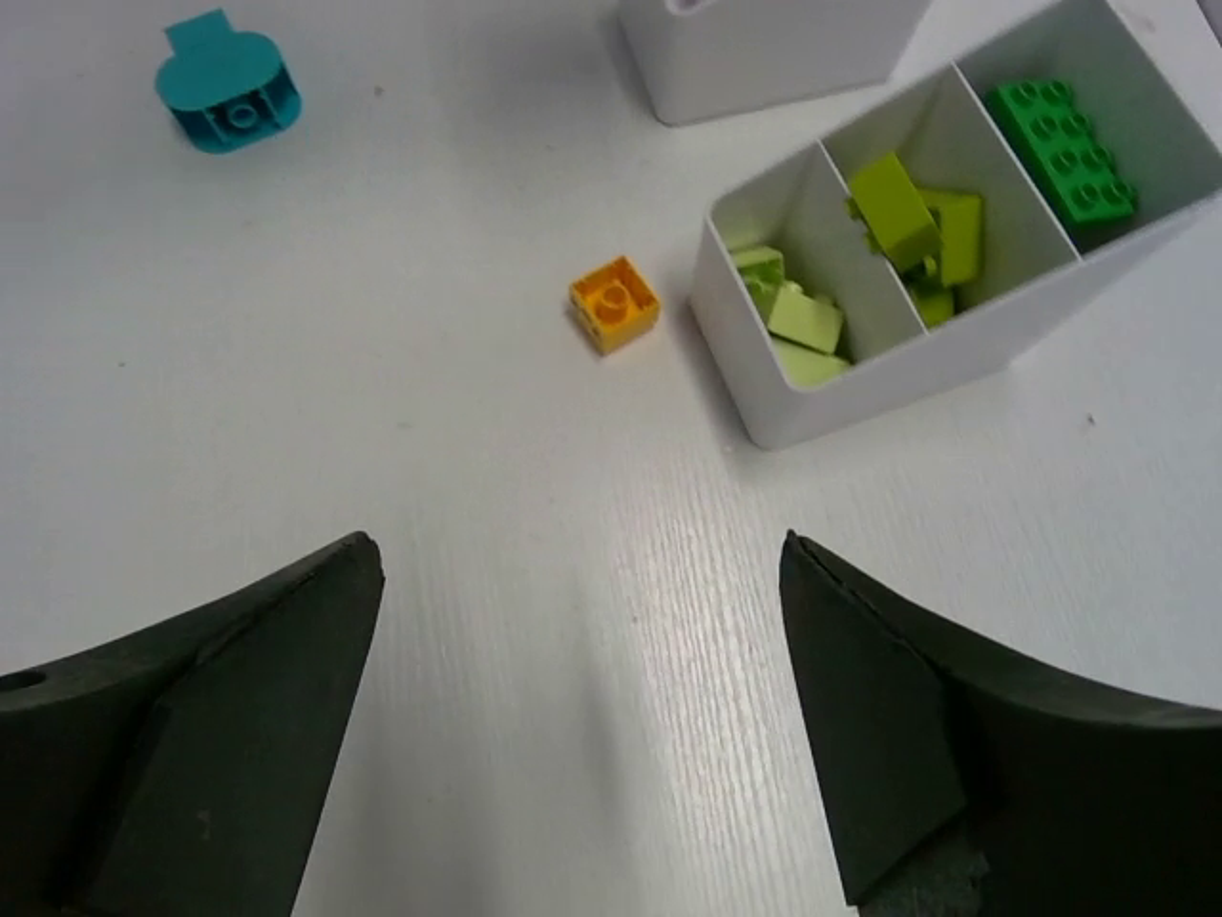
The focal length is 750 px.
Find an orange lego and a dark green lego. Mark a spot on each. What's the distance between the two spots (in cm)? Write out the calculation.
Orange lego: at (617, 306), depth ≈ 35.0 cm
Dark green lego: at (1072, 167), depth ≈ 27.1 cm
Gap in the image plane ≈ 17.0 cm
Depth gap = 35.0 - 27.1 = 7.9 cm
Total distance = √(gap in the image plane² + depth gap²) = √(17.0² + 7.9²) = 18.7 cm
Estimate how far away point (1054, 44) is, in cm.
28.4
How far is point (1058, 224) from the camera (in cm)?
25.9
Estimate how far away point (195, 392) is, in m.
0.354
